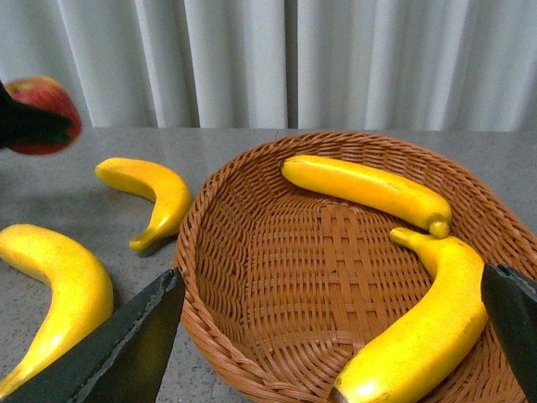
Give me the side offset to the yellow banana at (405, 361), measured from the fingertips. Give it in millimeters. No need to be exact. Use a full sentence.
The left/right displacement of the yellow banana at (405, 361) relative to the tool tip is 52 mm to the right.
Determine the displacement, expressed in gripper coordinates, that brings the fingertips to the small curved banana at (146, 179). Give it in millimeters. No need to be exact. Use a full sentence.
Shift 170 mm to the left, 121 mm down and 283 mm forward.
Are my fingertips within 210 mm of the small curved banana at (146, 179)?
no
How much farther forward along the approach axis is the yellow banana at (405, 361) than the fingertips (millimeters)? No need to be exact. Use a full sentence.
The approach-axis offset between the TCP and the yellow banana at (405, 361) is 48 mm.
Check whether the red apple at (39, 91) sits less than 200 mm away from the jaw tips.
no
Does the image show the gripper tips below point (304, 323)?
No.
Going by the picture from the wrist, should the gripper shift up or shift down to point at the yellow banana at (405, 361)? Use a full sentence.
From the wrist cam's viewpoint, getting the tool on the yellow banana at (405, 361) means going down.
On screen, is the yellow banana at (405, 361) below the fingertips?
Yes.
